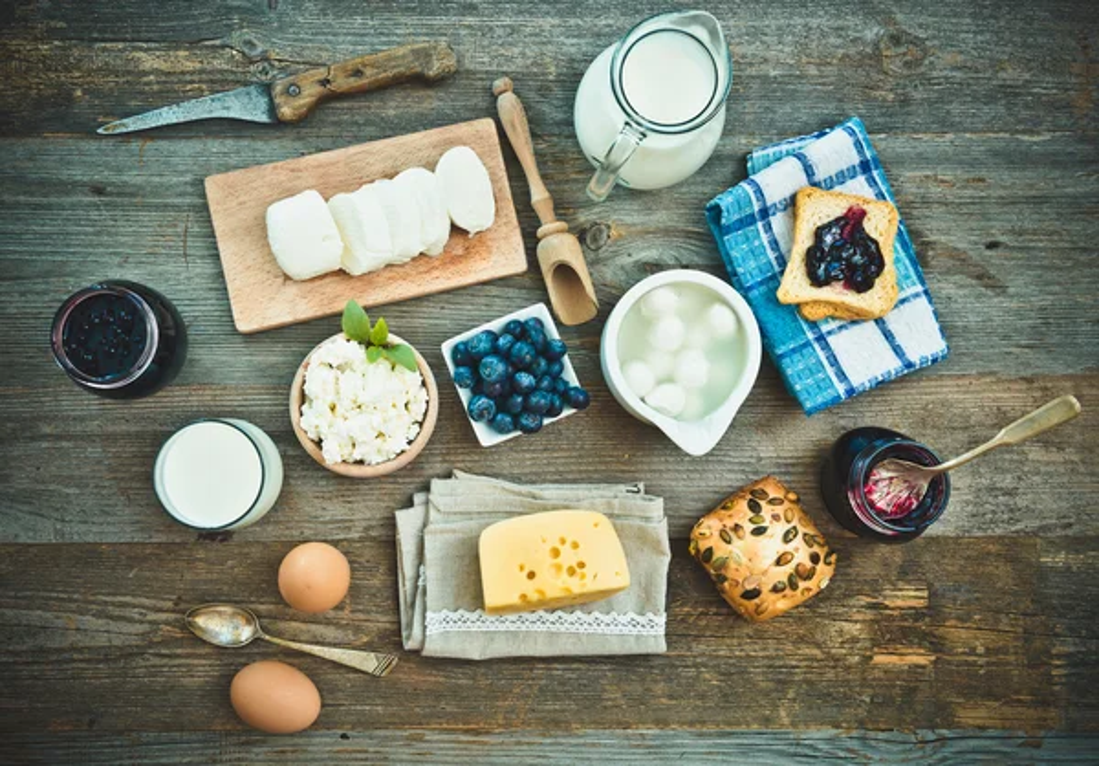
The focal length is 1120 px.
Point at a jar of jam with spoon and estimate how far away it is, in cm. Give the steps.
Pixel: (909, 473)
Opposite edges: (826, 504), (1079, 411)
Apparent size = sqrt((1079 - 826)^2 + (504 - 411)^2) = 270 px
Real size ≈ 15.8 cm
Distance from the camera = focal length * real size / apparent size = 1120 * 15.8 / 270 = 65.5 cm
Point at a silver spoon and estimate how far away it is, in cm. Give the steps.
Pixel: (916, 479)
Opposite edges: (869, 497), (1079, 404)
Apparent size = sqrt((1079 - 869)^2 + (497 - 404)^2) = 230 px
Real size ≈ 13.6 cm
Distance from the camera = focal length * real size / apparent size = 1120 * 13.6 / 230 = 66.2 cm
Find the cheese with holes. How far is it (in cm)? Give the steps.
Pixel: (550, 561)
Opposite edges: (482, 570), (625, 554)
Apparent size = sqrt((625 - 482)^2 + (570 - 554)^2) = 144 px
Real size ≈ 8.1 cm
Distance from the camera = focal length * real size / apparent size = 1120 * 8.1 / 144 = 63.0 cm
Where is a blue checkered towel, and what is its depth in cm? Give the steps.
Pixel: (764, 261)
Opposite edges: (772, 147), (867, 389)
Apparent size = sqrt((867 - 772)^2 + (389 - 147)^2) = 260 px
Real size ≈ 15.7 cm
Distance from the camera = focal length * real size / apparent size = 1120 * 15.7 / 260 = 67.6 cm
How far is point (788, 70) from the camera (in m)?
0.697
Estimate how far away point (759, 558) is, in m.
0.652
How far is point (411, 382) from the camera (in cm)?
63.5
